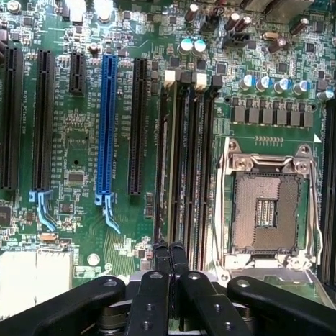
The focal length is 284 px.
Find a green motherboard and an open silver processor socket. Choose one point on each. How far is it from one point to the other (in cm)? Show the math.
Green motherboard: at (78, 128), depth ~ 19.0 cm
Open silver processor socket: at (267, 207), depth ~ 20.4 cm
Gap across the image ~ 14.4 cm
Depth gap = 20.4 - 19.0 = 1.4 cm
Straight-line distance = sqrt(gap across the image**2 + depth gap**2) = sqrt(14.4**2 + 1.4**2) = 14.5 cm
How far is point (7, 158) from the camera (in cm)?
17.8
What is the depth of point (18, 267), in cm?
18.0
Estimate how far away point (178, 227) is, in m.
0.20
